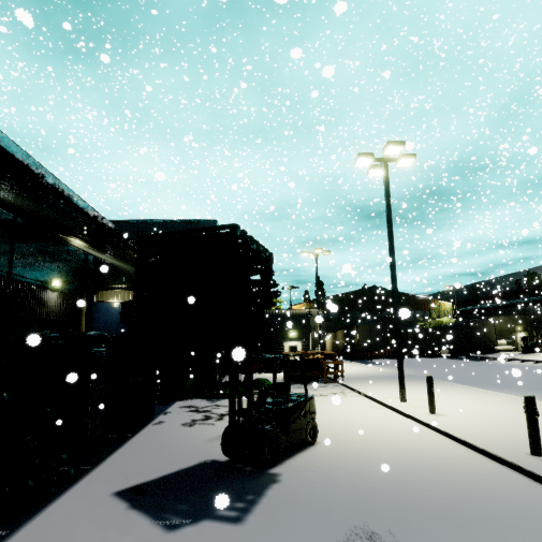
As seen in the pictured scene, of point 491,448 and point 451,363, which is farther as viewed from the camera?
point 451,363

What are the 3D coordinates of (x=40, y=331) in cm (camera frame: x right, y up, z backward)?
(-1076, -287, -1597)

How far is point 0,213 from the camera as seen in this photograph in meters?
13.5

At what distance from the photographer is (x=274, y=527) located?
15.0 feet

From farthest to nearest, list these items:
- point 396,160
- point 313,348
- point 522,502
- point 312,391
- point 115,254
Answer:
1. point 313,348
2. point 312,391
3. point 396,160
4. point 115,254
5. point 522,502

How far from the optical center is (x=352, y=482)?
5988 millimetres

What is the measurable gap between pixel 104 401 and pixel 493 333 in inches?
1496

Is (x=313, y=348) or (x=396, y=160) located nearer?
(x=396, y=160)

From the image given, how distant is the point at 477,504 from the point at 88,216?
29.6ft

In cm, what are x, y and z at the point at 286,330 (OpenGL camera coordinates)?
(129, -509, -2874)

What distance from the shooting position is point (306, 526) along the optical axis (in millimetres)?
4570

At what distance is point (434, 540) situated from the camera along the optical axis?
164 inches

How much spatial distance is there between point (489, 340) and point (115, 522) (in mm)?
39146

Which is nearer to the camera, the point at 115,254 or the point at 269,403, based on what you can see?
the point at 269,403

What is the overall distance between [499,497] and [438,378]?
711 inches

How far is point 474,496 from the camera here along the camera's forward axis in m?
5.32

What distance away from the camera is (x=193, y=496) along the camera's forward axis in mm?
5632

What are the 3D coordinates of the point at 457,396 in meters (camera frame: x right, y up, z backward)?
(7.54, -5.11, -13.48)

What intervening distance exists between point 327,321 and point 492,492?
147 ft

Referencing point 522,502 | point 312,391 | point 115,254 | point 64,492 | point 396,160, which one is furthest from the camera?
point 312,391

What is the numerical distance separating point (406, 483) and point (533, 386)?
15793mm

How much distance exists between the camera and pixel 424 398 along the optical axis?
13.2m

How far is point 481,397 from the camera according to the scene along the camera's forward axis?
13.1 m
